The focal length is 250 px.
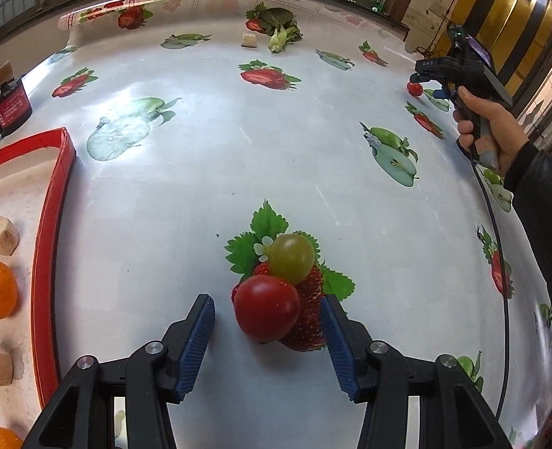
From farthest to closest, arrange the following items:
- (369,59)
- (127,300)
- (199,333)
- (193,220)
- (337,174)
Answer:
(369,59) > (337,174) > (193,220) > (127,300) > (199,333)

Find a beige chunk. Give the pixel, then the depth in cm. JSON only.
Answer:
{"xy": [249, 39], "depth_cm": 31.1}

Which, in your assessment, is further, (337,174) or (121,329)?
(337,174)

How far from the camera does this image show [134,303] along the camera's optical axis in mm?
112

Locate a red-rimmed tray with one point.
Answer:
(49, 254)

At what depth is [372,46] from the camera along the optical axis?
1.510 ft

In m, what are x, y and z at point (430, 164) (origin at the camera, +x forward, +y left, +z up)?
(0.255, -0.189, 0.075)

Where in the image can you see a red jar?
(9, 104)

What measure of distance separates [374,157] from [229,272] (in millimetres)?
178

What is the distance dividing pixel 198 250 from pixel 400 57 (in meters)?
0.688

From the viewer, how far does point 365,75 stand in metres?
0.364

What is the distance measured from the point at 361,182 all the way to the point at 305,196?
0.191 ft

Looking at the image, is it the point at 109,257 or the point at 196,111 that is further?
the point at 196,111

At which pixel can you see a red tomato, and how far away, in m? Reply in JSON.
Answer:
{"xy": [265, 308], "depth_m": 0.105}

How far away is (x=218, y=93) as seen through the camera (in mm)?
226

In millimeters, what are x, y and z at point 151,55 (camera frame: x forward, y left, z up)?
(264, 178, 250)

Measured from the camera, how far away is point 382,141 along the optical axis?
0.807ft

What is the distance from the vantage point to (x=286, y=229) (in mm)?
158

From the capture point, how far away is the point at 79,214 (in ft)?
0.422

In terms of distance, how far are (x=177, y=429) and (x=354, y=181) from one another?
21.2cm

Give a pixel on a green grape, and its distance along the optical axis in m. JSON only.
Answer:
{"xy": [292, 258], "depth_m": 0.126}

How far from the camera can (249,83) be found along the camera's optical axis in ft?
0.813
